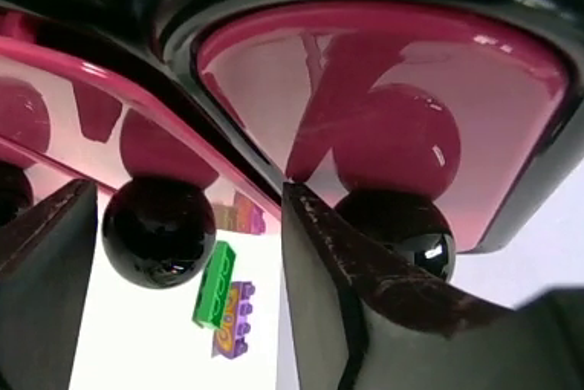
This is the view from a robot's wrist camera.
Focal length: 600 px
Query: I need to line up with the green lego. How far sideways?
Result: right: 12 mm
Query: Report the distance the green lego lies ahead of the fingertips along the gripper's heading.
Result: 122 mm
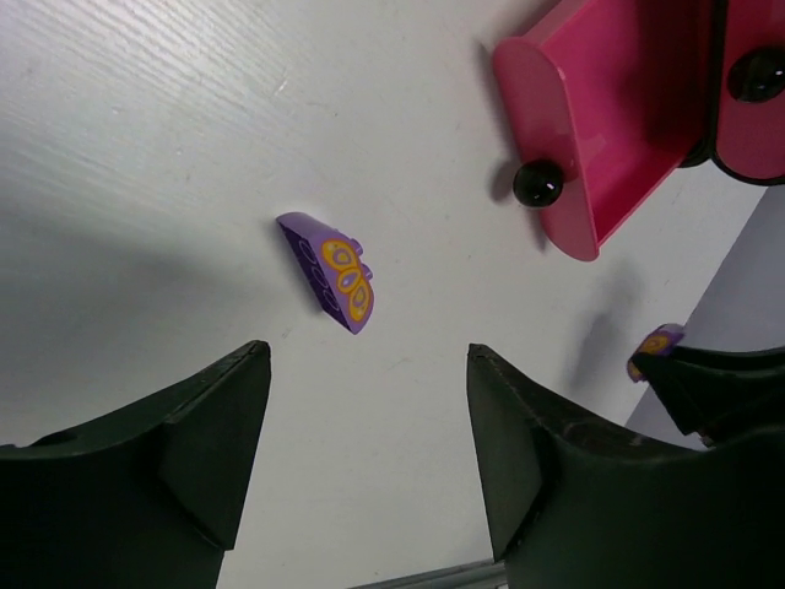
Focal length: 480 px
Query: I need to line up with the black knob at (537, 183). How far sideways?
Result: right: 98 mm
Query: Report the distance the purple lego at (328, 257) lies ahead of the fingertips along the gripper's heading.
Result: 71 mm
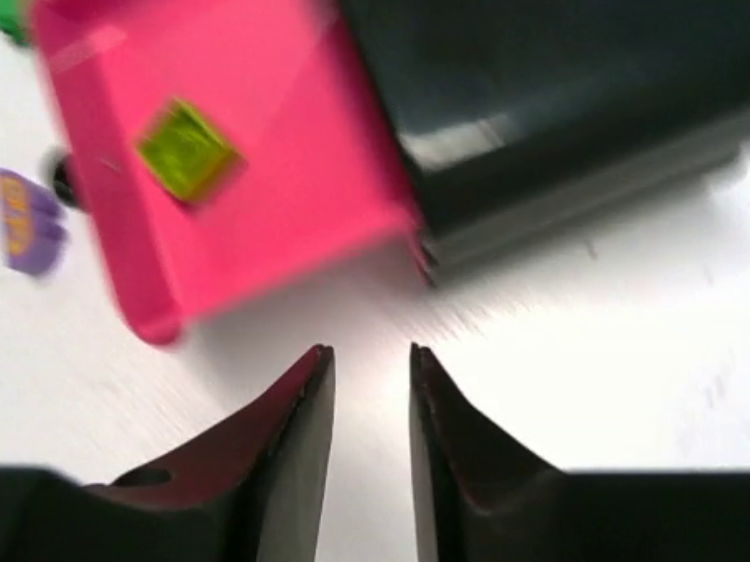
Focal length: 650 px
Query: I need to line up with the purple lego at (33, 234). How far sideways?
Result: left: 214 mm
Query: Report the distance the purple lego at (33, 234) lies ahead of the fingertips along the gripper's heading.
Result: 185 mm
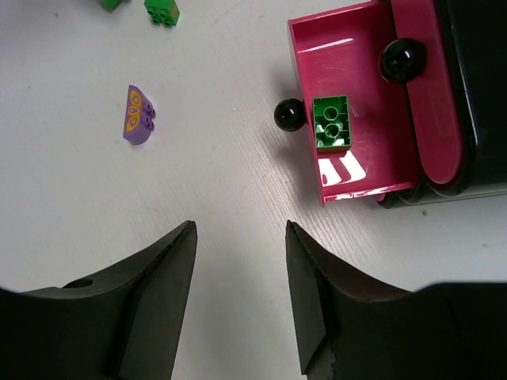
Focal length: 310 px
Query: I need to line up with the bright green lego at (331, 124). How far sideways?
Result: right: 75 mm
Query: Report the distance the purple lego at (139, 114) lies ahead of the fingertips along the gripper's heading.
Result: 211 mm
